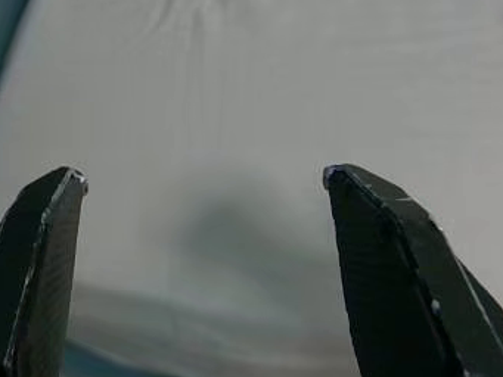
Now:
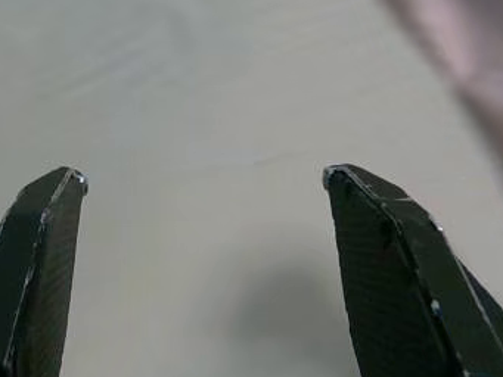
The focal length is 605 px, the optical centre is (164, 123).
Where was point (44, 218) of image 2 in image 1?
on the gripper
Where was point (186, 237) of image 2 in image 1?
[483, 211]
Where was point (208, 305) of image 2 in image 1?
[497, 279]
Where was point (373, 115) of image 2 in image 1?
out of view
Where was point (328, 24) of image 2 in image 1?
out of view
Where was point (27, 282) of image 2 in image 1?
on the gripper
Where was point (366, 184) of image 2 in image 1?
on the gripper
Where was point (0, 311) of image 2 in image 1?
on the gripper
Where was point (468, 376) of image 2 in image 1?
on the gripper
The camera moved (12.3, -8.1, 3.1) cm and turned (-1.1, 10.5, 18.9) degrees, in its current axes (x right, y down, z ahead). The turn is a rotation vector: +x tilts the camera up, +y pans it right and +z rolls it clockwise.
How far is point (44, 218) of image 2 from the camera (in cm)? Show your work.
Match in image 1: it moves with the camera, so can't triangulate
Depth by eye ≈ 8.5 cm
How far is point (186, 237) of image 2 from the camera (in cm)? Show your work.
Match in image 1: (483, 211)
Lens distortion: small
With the camera's turn undone = (483, 211) rotated by (1.1, -10.5, -18.9) degrees = (362, 111)
Disparity in x = 362 − 186 = 176 px
Pixels from centre = 362 − 164 = 198 px
Depth = (focal length × move right − pixels from centre × move ahead) / disparity = (605 × 12.3 − 198 × 3.1) / 176 = (7441.5 − 613.8) / 176 = 6827.7 / 176 = 38.8 cm
